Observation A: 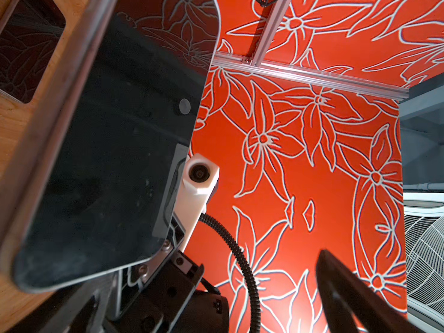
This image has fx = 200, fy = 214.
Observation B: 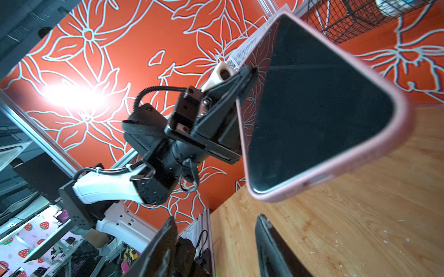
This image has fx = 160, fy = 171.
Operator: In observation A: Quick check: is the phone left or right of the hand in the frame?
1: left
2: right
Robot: 1
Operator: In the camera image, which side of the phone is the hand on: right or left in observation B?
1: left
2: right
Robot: 1
